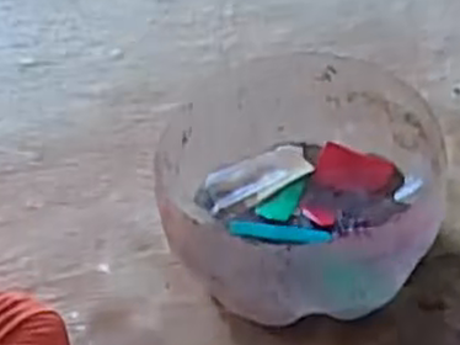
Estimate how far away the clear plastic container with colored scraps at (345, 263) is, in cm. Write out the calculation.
Edges: (154, 188), (447, 188)
Real size ≈ 26.4 cm
Size in pixels = 447 - 154 = 293 px
Focal length ≈ 880 px
Distance = focal length × real size / size in pixels = 880 × 26.4 / 293 = 79.3 cm
